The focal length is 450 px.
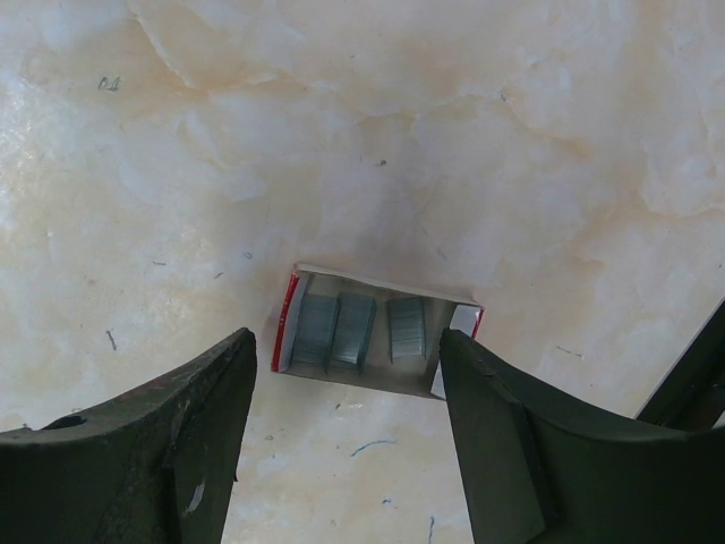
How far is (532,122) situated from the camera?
0.151 m

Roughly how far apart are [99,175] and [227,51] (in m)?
0.056

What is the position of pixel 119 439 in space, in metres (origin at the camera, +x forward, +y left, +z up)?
(0.062, 0.034, -0.023)

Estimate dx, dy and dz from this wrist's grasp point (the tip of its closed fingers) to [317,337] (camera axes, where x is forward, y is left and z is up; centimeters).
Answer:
(1.2, 1.2, -0.2)

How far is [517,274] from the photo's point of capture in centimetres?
16.4

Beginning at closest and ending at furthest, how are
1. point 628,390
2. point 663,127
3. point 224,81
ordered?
point 224,81 < point 663,127 < point 628,390

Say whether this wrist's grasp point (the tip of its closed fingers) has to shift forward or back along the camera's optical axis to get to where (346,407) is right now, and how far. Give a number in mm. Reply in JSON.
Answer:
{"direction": "forward", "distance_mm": 20}

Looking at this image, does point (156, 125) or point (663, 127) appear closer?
point (156, 125)

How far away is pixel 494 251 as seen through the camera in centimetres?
16.1

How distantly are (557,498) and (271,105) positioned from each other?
12.8 cm

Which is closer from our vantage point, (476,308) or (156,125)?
(156,125)

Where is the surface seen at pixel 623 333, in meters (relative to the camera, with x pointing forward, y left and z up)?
(0.176, -0.105, -0.023)

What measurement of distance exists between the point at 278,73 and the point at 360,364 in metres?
0.103

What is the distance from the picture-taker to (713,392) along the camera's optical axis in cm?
17.4

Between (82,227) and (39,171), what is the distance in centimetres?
2.0

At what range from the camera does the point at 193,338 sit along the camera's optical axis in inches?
6.12

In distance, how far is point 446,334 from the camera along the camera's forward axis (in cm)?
14.2

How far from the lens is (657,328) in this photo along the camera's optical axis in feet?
0.583

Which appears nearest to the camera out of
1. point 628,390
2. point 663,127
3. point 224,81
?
point 224,81

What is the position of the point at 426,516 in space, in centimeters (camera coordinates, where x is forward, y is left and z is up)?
(18.7, -2.7, -10.2)

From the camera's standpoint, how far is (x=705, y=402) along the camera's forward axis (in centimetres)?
17.4

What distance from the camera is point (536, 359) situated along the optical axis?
0.174 meters

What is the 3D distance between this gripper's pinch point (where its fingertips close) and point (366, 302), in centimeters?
1.6

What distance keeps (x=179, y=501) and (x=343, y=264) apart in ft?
0.299

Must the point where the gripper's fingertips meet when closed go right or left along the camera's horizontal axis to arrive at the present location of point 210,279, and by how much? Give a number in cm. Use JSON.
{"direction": "left", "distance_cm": 4.8}

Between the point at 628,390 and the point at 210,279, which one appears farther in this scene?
the point at 628,390

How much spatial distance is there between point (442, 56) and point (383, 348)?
0.102 m
